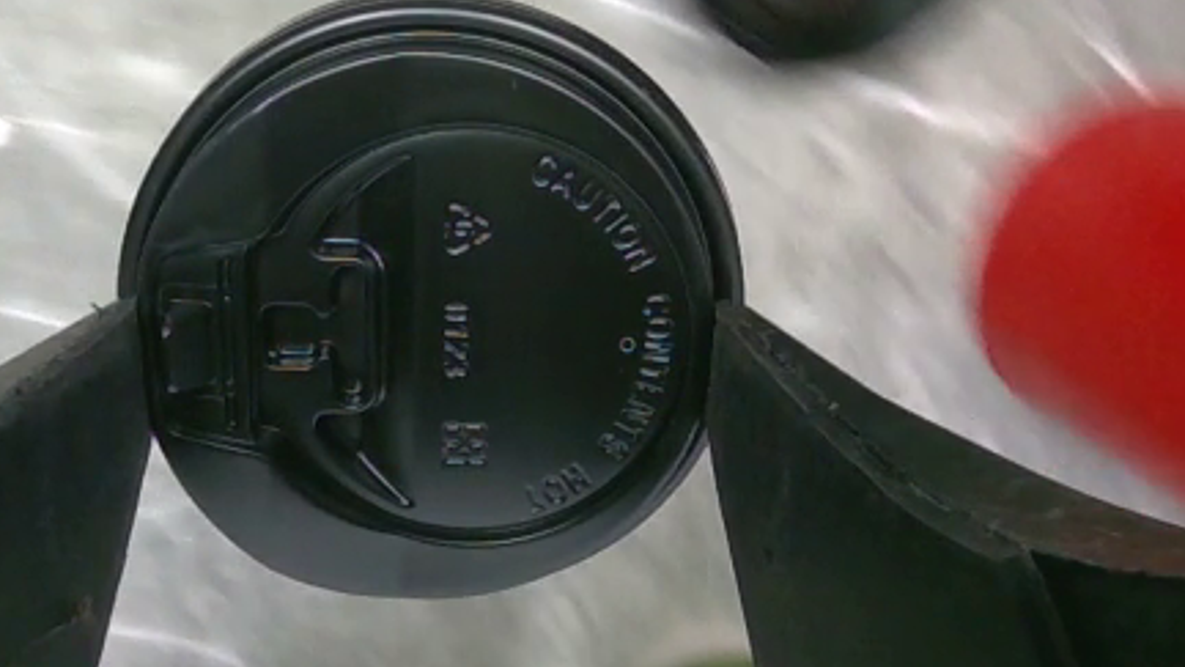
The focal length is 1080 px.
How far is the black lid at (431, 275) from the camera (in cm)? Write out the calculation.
True size: about 8.4 cm
Edge pixels: (364, 1), (507, 585)
Size in the image = sqrt((507 - 364)^2 + (585 - 1)^2) = 601 px
Depth = focal length * true size / size in the image = 1080 * 8.4 / 601 = 15.1 cm
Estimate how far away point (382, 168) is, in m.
0.141
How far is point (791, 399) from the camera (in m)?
0.107
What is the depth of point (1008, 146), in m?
0.311
